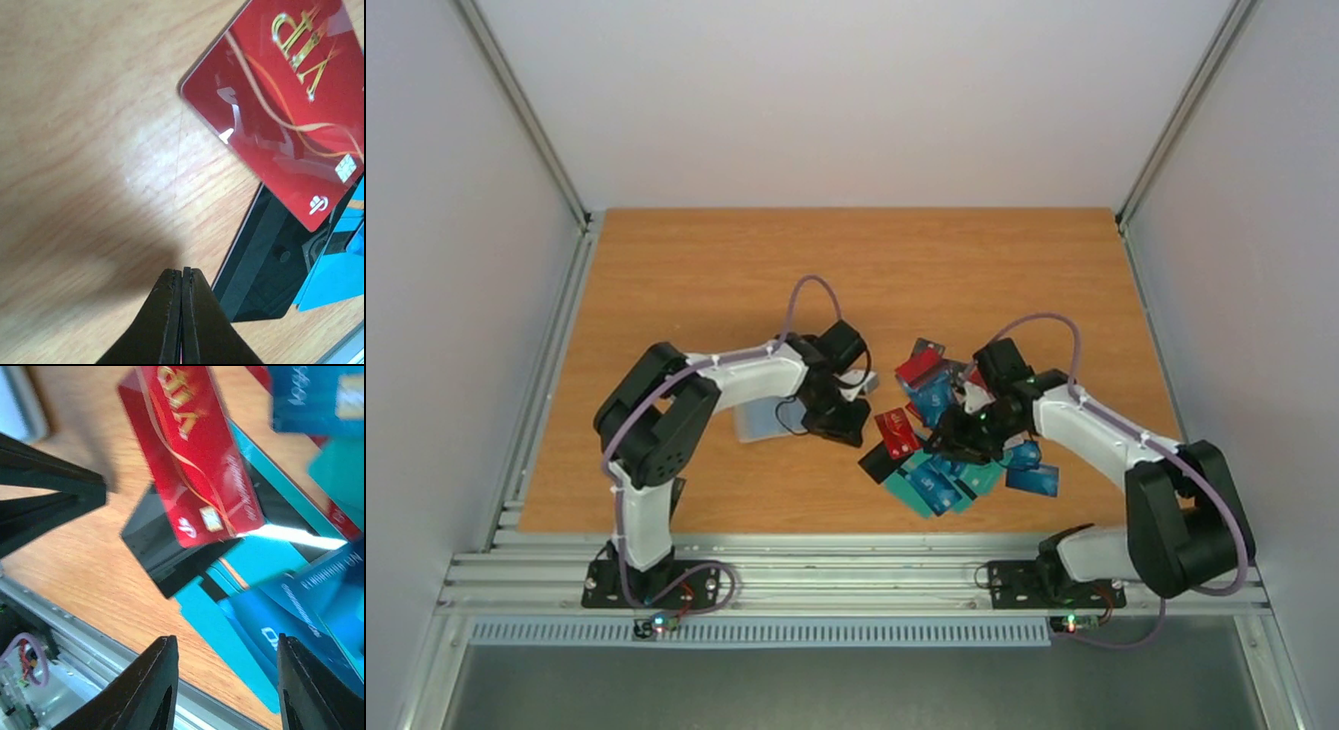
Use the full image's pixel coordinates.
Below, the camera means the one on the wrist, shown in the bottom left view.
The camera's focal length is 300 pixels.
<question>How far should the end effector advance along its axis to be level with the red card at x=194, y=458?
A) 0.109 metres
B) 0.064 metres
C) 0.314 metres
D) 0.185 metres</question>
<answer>B</answer>
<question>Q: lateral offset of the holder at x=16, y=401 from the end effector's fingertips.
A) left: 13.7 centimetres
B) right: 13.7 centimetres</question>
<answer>A</answer>
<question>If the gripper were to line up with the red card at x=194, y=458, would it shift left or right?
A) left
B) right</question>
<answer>A</answer>
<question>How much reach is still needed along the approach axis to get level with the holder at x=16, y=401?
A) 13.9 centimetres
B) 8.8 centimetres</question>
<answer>A</answer>
